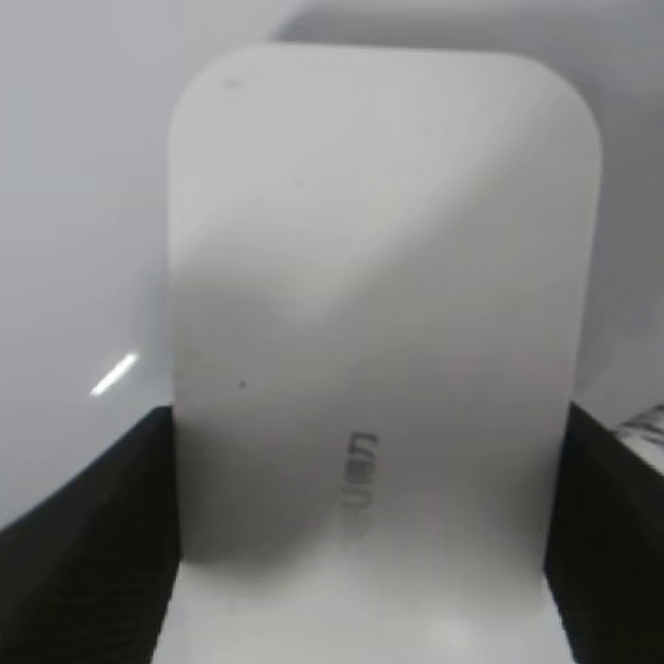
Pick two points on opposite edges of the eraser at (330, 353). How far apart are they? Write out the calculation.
True span ≈ 5.9 cm
Edges: (173, 353), (576, 353)
Apparent span = 576 - 173 = 403 px
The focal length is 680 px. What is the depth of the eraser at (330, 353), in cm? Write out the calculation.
Distance from the camera = focal length * true span / apparent span = 680 * 5.9 / 403 = 10.0 cm
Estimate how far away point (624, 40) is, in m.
0.117
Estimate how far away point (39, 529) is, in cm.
7.9
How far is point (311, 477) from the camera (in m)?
0.105
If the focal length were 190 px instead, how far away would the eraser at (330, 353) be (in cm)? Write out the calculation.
Distance from the camera = focal length * true span / apparent span = 190 * 5.9 / 403 = 2.8 cm
